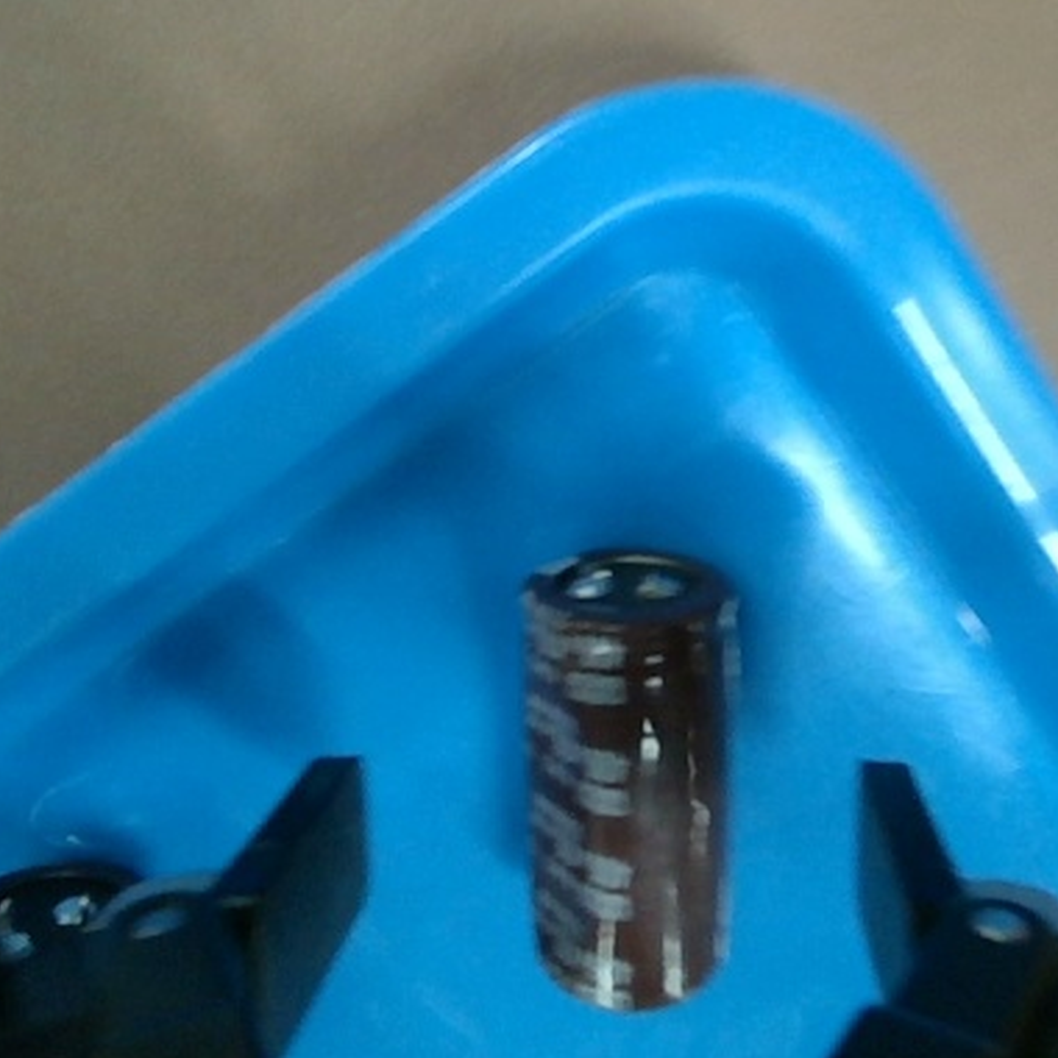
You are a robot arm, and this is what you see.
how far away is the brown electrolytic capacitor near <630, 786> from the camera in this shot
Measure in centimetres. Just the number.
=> 14.6
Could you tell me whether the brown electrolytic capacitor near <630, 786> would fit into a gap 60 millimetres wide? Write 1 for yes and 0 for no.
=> 1
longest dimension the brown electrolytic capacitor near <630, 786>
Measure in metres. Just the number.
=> 0.065
